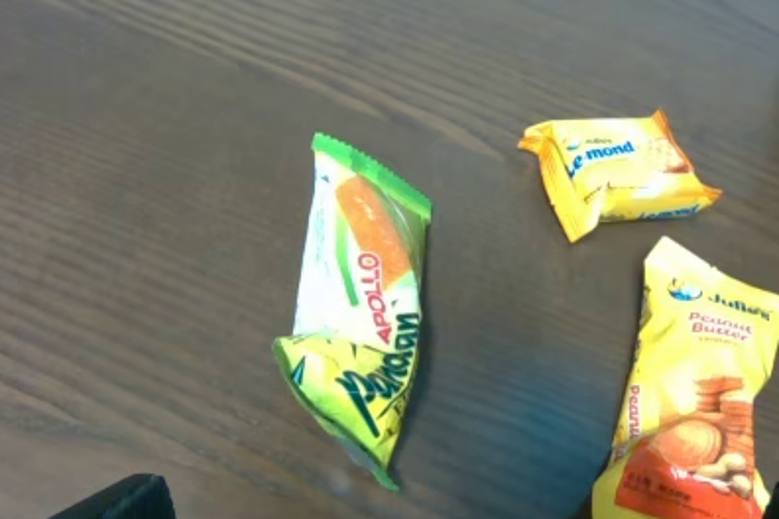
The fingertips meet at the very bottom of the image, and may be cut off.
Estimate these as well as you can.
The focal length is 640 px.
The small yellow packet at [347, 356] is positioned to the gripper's left.
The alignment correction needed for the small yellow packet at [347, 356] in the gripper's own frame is 35mm left and 34mm down.
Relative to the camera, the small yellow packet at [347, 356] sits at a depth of 196mm.
